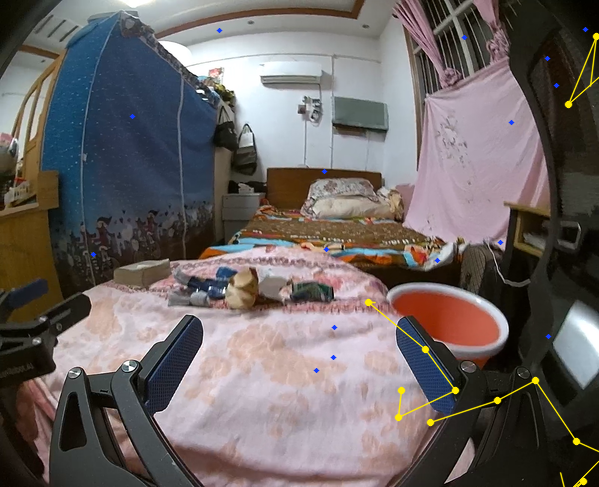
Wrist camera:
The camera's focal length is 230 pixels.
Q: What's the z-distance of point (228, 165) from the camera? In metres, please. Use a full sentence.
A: Point (228, 165) has a depth from the camera of 2.506 m.
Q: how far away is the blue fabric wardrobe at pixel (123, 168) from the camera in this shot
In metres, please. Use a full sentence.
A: The range from the camera to the blue fabric wardrobe at pixel (123, 168) is 0.766 m.
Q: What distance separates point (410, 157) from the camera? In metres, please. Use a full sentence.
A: Measured from the camera, point (410, 157) is 2.000 m away.
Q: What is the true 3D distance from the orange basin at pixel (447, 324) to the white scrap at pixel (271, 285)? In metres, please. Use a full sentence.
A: The white scrap at pixel (271, 285) lies at a distance from the orange basin at pixel (447, 324) of about 0.447 m.
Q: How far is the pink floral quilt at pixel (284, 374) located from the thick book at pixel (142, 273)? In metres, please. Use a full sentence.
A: The distance from the pink floral quilt at pixel (284, 374) to the thick book at pixel (142, 273) is 0.360 m.
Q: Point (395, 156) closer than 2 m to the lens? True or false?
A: false
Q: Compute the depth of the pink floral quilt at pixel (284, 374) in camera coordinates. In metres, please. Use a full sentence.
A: In this image, the depth of the pink floral quilt at pixel (284, 374) is roughly 0.190 m.
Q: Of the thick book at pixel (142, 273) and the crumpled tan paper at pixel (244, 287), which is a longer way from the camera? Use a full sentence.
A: Of the thick book at pixel (142, 273) and the crumpled tan paper at pixel (244, 287), the camera is farther from the thick book.
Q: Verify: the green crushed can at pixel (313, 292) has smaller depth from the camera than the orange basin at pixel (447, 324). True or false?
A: true
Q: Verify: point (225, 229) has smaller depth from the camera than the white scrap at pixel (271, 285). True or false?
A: false
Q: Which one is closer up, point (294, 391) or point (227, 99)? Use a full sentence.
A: Measured from the camera, the closer of point (294, 391) and point (227, 99) is point (294, 391).
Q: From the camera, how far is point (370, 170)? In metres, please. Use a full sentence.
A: Measured from the camera, point (370, 170) is 2.720 m away.
